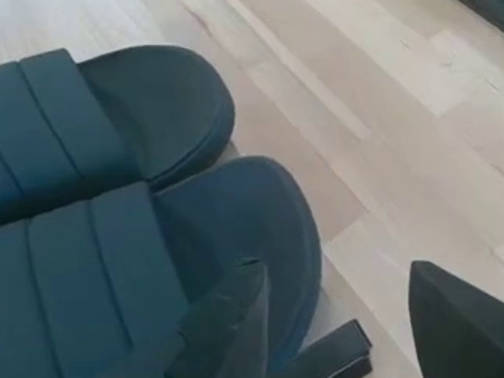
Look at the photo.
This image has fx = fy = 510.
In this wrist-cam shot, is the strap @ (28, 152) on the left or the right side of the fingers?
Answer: left
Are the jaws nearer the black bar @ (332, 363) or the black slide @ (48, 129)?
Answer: black slide
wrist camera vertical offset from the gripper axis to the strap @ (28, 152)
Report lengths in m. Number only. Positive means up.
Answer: 0.011
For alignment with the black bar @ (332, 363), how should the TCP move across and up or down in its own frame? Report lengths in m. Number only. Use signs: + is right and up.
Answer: 0.012, -0.159
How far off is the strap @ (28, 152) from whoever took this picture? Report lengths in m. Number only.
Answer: 0.178
